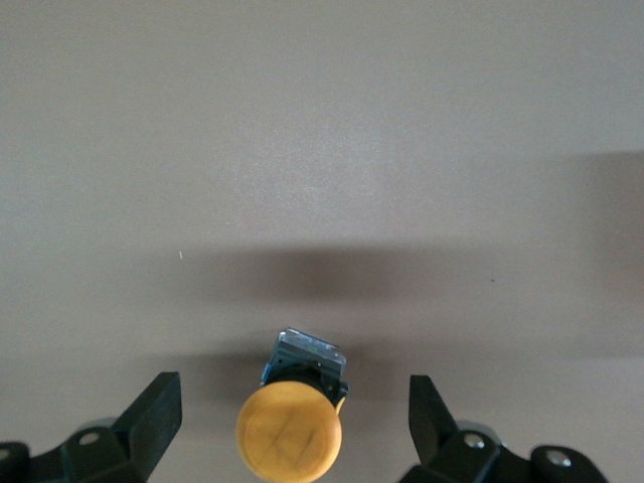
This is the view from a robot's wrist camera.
### Please report the distance between the fingertips and the yellow button at (289,430). Reply in plain English.
From the fingertips, the distance to the yellow button at (289,430) comes to 1.1 in.

